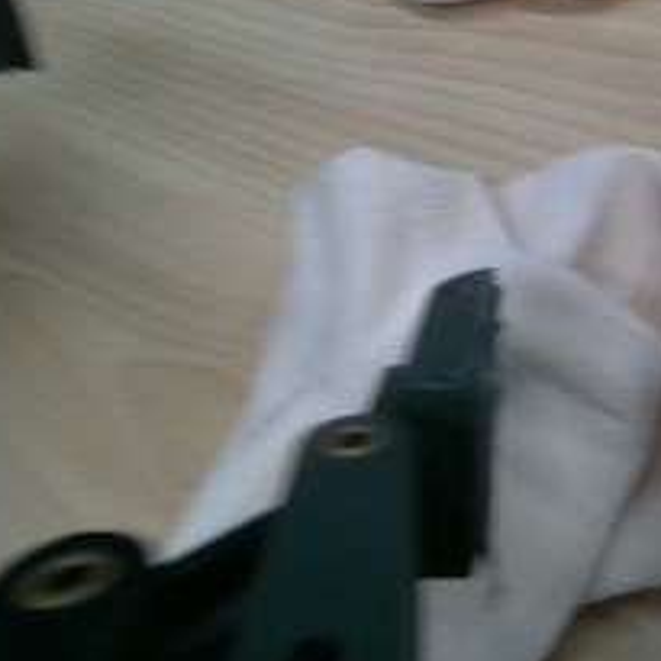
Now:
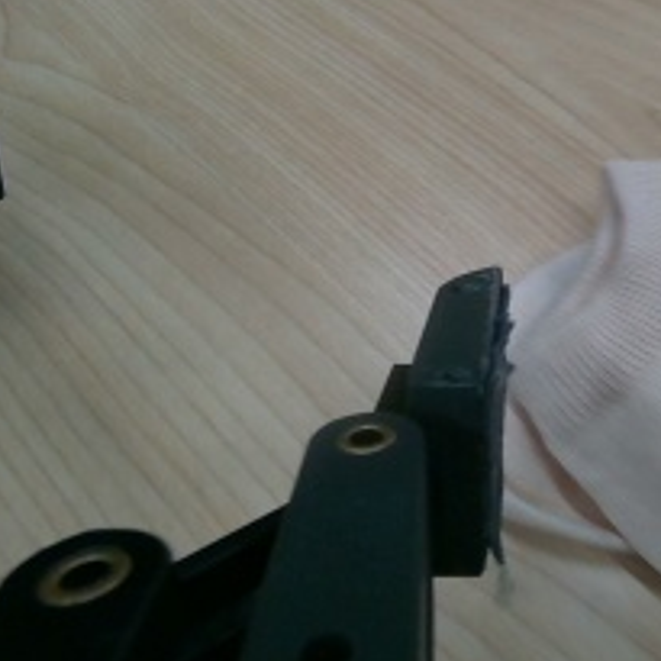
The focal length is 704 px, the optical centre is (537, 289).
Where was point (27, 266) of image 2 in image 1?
[75, 16]
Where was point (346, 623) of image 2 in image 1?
on the gripper
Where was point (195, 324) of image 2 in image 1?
[202, 2]
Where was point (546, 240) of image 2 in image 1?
out of view
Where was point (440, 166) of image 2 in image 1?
out of view
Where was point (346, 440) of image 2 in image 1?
on the gripper
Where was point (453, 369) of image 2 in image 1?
on the gripper
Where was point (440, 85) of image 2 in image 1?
out of view
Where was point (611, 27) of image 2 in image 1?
out of view
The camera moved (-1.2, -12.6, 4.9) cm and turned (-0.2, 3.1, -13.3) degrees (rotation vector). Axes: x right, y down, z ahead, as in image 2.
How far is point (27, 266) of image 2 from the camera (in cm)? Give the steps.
In image 1: (75, 16)
Lens distortion: small
With the camera's turn undone = (75, 16) rotated by (0.2, -3.1, 13.3) degrees = (98, -104)
Shift in y = -104 - 266 = -370 px
Pixels from centre = -104 - 289 = -393 px
Depth = (focal length * move down - pixels from centre * move ahead) / shift = (704 * (-12.6) - (-393) * 4.9) / (-370) = (-8870.4 - (-1925.7)) / (-370) = -6944.7 / (-370) = 18.8 cm
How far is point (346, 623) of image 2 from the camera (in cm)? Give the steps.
In image 1: it moves with the camera, so can't triangulate
Depth ≈ 4.9 cm
